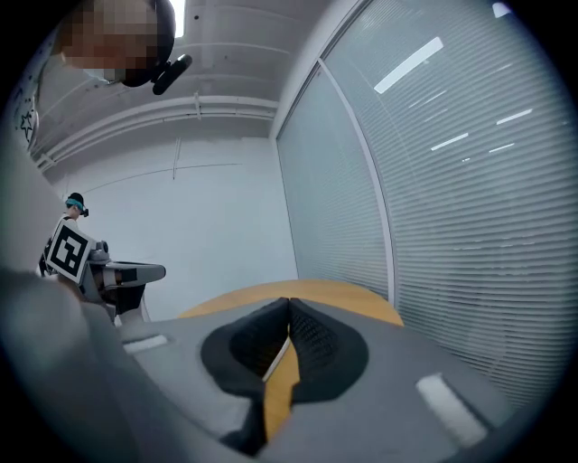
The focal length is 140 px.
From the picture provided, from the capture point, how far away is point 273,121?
1728mm

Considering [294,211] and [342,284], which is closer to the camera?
[342,284]

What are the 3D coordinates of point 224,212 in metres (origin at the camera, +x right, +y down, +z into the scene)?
(-0.809, -0.208, 1.565)

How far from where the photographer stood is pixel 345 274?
84.7cm

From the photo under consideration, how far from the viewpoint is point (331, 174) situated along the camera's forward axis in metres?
0.87

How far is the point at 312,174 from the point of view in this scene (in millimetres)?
1069

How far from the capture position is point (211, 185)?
1.56 m

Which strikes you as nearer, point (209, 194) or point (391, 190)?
point (391, 190)

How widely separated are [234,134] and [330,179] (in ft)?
6.15

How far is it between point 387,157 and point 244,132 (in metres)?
2.20

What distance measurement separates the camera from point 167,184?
134.5 cm

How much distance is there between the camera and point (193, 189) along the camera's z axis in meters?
1.47

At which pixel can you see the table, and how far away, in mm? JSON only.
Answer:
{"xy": [316, 292], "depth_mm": 711}

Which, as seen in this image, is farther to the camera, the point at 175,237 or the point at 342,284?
the point at 175,237

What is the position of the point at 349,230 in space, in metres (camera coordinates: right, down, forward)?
(0.360, 0.001, 0.787)

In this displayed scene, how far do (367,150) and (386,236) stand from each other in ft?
1.42

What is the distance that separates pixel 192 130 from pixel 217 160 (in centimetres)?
75.3

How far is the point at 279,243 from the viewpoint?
171.2cm
